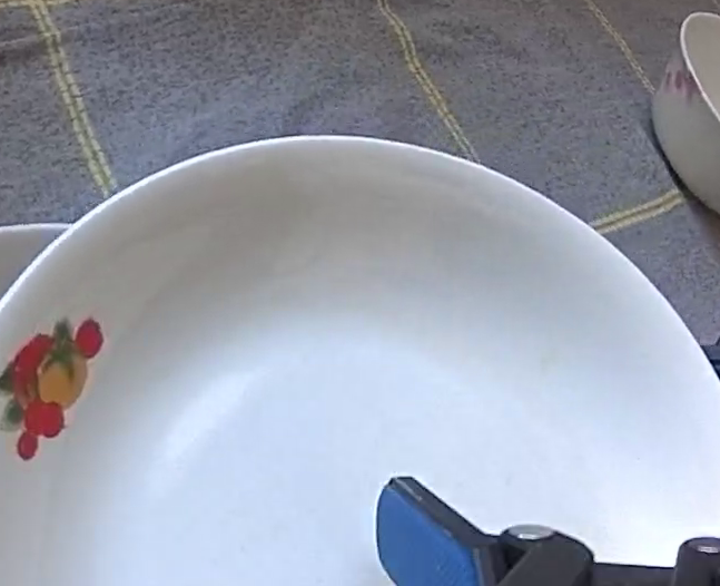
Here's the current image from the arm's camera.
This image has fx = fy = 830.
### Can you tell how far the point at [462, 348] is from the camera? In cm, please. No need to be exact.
I'd estimate 19 cm.

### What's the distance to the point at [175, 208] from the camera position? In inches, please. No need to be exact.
The point at [175, 208] sits about 6 in away.

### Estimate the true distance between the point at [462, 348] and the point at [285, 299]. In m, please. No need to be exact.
Close to 0.04 m.

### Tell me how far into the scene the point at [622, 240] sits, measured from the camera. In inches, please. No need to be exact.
Roughly 14 in.

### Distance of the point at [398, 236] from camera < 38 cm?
yes

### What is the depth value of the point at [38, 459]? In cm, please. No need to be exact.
Estimated at 14 cm.

